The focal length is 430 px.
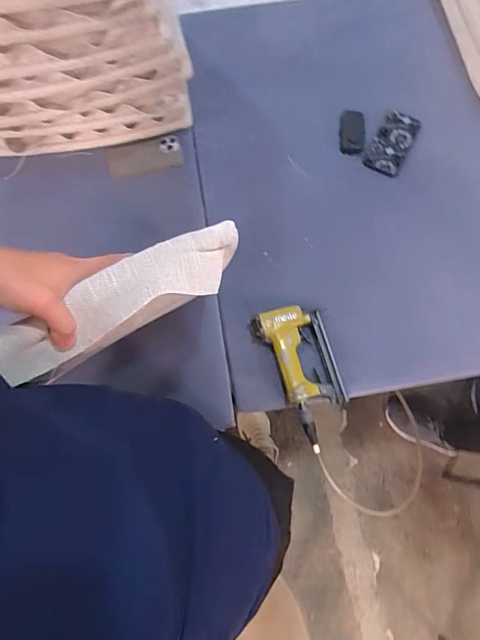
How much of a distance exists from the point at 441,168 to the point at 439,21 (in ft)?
1.491

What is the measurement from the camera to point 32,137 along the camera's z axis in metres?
0.906

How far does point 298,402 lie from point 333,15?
0.954m

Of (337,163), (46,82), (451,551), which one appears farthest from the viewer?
(451,551)

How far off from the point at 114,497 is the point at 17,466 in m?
0.063

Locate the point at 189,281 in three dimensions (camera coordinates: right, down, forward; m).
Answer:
(-0.053, -0.042, 0.450)

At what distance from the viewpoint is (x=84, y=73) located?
755mm

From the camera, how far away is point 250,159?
3.204 feet

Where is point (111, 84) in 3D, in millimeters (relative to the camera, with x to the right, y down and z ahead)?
(-244, -450, 796)

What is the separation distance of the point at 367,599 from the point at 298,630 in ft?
2.330

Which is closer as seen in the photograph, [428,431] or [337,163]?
[337,163]

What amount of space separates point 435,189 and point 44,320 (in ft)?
2.827

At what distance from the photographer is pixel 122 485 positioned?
29.5cm

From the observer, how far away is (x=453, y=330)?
980mm

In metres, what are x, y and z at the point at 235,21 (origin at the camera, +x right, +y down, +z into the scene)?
(-0.012, -0.761, 1.048)

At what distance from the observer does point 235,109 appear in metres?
1.033

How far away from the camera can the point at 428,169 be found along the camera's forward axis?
94.7 centimetres

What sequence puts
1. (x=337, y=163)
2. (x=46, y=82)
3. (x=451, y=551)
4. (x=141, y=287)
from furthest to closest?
(x=451, y=551)
(x=337, y=163)
(x=46, y=82)
(x=141, y=287)

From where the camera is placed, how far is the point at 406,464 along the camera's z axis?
1.516 metres

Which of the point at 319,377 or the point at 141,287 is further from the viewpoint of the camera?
the point at 319,377

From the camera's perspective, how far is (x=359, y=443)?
5.115ft

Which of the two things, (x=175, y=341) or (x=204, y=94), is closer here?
(x=175, y=341)

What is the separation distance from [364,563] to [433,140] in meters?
1.321
